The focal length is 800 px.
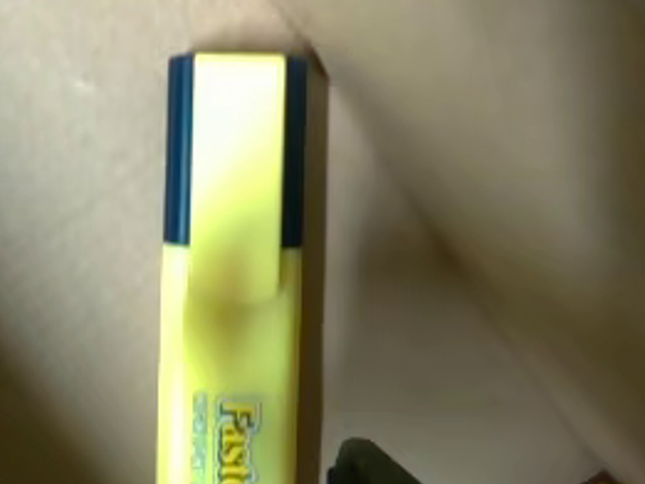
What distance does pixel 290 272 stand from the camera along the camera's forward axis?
0.140 metres

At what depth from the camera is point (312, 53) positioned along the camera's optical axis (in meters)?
0.149

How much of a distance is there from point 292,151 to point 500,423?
0.069 meters

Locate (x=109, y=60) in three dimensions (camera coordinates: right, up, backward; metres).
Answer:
(-0.040, 0.034, -0.145)

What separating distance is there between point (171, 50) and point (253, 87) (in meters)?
0.023

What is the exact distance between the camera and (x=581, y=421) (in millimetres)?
153

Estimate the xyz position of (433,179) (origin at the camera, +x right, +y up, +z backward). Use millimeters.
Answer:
(17, 10, -134)

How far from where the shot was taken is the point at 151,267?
15.0 cm

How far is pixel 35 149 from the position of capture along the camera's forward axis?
14.5 centimetres

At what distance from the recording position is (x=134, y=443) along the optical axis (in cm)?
15.4

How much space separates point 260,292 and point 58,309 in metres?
0.042

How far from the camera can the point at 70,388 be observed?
15.1 cm

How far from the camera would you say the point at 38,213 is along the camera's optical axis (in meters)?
0.146

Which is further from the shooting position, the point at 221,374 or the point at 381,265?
the point at 381,265

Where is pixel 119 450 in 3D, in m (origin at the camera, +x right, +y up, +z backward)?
(-0.040, -0.041, -0.154)

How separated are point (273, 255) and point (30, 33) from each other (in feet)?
0.203

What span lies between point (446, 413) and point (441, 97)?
0.256 ft

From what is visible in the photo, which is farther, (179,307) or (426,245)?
(426,245)

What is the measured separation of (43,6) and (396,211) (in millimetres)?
77

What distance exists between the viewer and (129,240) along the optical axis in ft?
0.490
